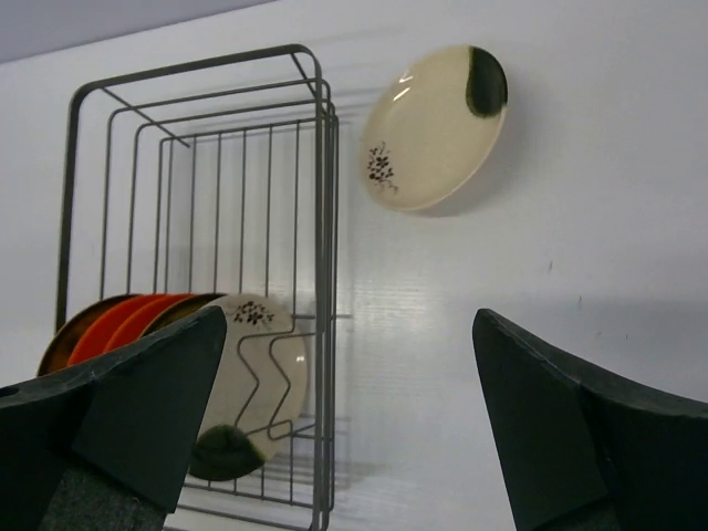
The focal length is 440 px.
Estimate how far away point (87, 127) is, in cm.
53.8
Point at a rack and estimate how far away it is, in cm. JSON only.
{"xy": [212, 152], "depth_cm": 47.8}
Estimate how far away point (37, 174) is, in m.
0.559
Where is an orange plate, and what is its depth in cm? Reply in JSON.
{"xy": [128, 332], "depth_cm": 33.4}
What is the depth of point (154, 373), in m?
0.101
